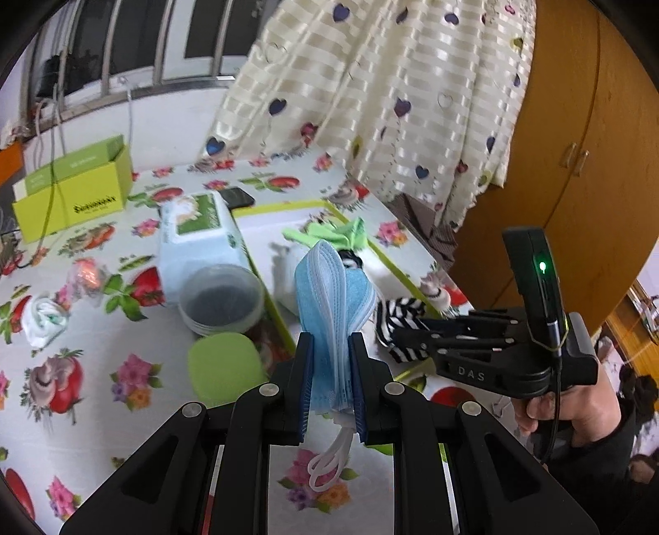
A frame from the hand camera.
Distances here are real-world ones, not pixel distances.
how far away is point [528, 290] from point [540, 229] From point [540, 229] to point [528, 290] it is 3.7 cm.
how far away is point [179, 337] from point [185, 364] From point [185, 364] to point [179, 337] it is 3.0 cm.
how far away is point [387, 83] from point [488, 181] From point [488, 181] to point [387, 83] it is 54.2 cm.
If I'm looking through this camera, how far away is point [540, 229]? From the viewpoint of this photo, point [540, 229] is 10.4 cm away.
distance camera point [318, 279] Looking through the camera, point [318, 279] is about 11.7 cm away.
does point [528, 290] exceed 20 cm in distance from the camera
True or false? false
